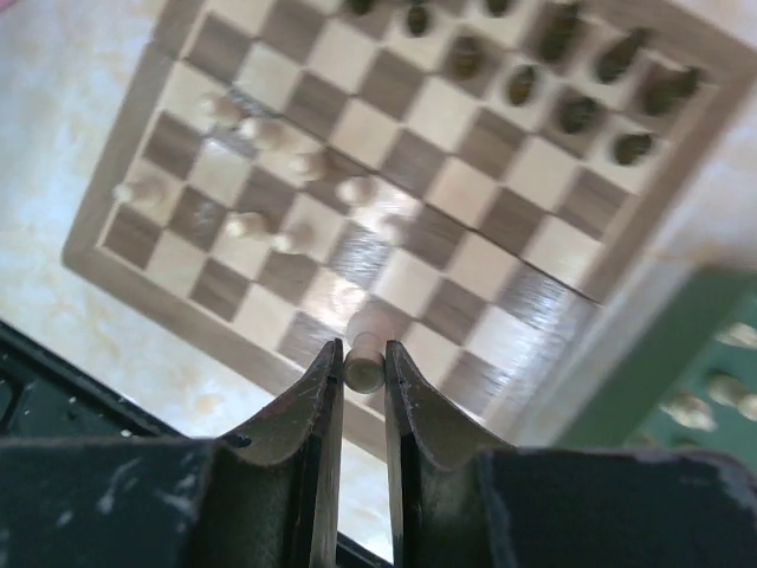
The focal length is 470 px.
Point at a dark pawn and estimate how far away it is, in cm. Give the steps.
Position in the image: (616, 59)
Endpoints: (598, 79), (647, 29)
Apparent size = sqrt((647 - 598)**2 + (79 - 29)**2) = 70 px
Physical size ~ 3.2 cm
Depth = focal length * physical size / apparent size = 470 * 3.2 / 70 = 21.5 cm
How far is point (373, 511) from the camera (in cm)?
30.8
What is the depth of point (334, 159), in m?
0.25
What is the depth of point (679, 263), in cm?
26.5
